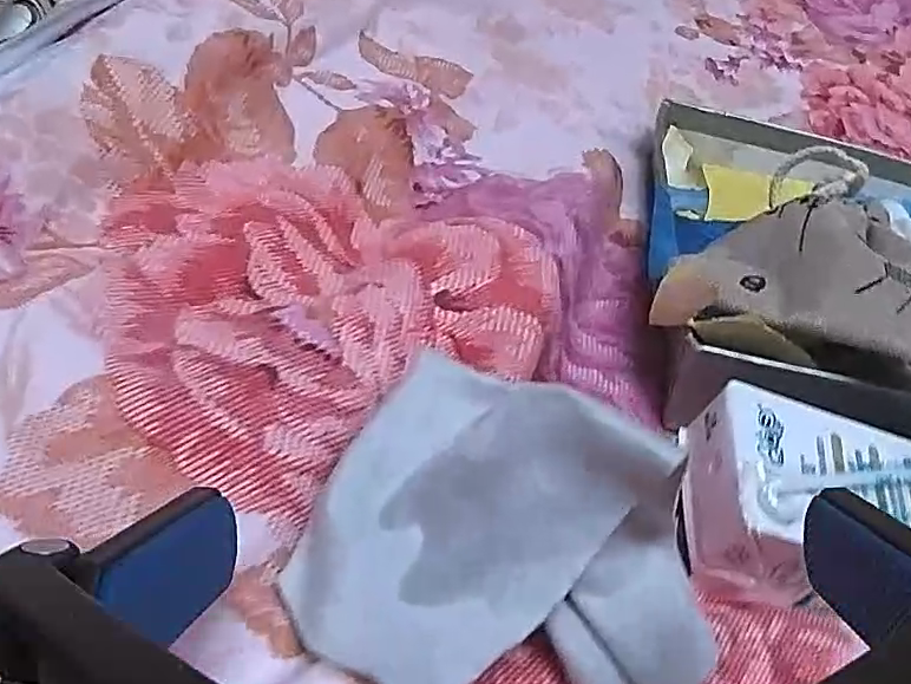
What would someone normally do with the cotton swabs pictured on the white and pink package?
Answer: They are normally used for cleaning small areas or applying things like makeup or ointment.
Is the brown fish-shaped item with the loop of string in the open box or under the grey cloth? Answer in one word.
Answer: Box
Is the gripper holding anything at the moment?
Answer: No, its two jaws are wide open with nothing gripped between them.
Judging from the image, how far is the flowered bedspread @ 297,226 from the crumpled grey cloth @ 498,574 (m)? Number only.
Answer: 0.140
